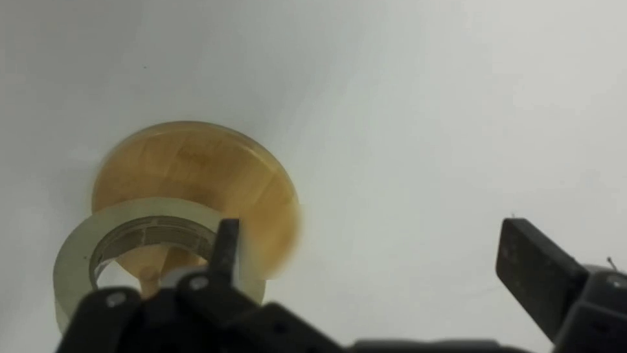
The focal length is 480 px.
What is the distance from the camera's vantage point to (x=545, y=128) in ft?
1.12

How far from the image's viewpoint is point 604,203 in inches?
14.74

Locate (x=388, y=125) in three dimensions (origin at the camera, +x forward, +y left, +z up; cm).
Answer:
(33.7, -5.2, 3.6)

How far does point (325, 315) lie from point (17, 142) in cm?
28.8

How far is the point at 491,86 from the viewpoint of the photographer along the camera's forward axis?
1.066 ft

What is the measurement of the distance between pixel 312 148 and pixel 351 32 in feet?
0.28

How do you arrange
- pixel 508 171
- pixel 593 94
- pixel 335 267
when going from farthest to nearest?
pixel 335 267 → pixel 508 171 → pixel 593 94

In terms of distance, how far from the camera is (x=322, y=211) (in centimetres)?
37.2

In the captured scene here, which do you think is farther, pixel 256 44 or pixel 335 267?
pixel 335 267

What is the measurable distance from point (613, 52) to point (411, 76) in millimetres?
126

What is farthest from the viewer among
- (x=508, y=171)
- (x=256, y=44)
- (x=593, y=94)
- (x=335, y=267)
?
(x=335, y=267)

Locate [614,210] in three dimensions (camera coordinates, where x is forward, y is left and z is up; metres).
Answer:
(0.378, -0.226, -0.025)

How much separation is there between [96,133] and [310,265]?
0.20 meters

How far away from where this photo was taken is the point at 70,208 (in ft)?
1.21

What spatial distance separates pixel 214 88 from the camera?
1.049 feet

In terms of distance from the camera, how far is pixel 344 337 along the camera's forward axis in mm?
442

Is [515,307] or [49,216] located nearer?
[49,216]

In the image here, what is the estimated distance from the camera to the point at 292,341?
8.8 centimetres

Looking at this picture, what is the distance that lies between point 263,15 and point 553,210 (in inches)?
10.26

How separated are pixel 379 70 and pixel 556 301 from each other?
0.21 metres

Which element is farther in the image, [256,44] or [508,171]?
[508,171]

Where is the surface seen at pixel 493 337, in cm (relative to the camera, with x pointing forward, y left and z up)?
(44.5, -16.1, -14.6)

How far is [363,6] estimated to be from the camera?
296 mm
